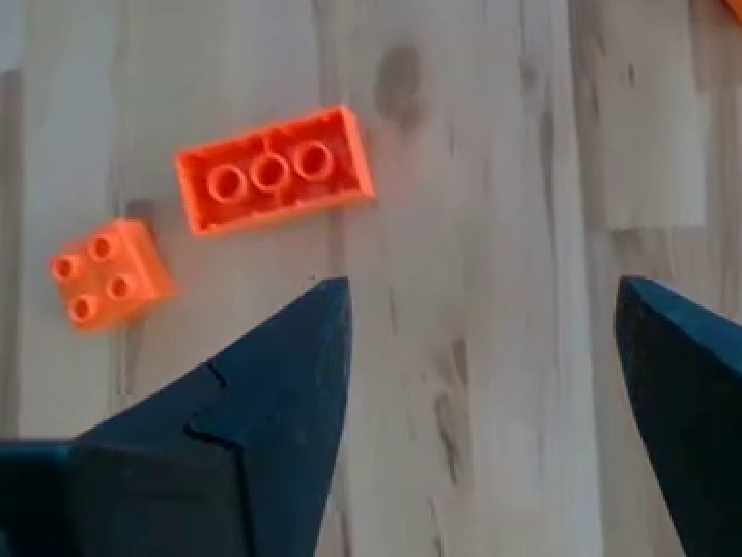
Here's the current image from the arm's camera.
With x increasing rightward, is the step dx from the image centre to the small square orange block near column 108, row 272 positive?
No
After rotating the photo 90 degrees counterclockwise, is the small square orange block near column 108, row 272 higher or lower than the longer orange-red block near column 282, row 170?
Lower
